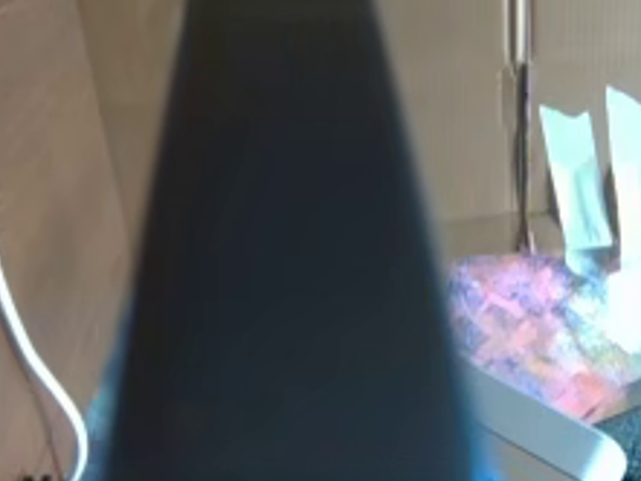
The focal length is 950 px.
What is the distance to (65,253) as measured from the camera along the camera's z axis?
2.739ft

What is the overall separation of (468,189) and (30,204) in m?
0.472

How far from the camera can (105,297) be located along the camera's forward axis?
948 millimetres

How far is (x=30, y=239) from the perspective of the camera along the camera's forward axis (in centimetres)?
74.8

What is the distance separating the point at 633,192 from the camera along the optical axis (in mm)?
1021

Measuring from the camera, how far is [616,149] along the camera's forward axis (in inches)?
39.17

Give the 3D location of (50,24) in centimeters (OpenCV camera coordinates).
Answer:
(-24.6, -19.7, 84.5)

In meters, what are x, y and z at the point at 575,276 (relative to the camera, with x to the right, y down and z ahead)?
(0.287, 0.041, 1.076)

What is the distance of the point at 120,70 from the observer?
0.974 meters

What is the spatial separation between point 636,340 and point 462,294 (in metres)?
0.221

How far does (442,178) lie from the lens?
39.65 inches

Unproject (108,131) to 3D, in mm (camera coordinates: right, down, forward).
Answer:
(-228, -117, 1002)

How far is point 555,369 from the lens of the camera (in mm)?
1137

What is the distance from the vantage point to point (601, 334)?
1.118 meters
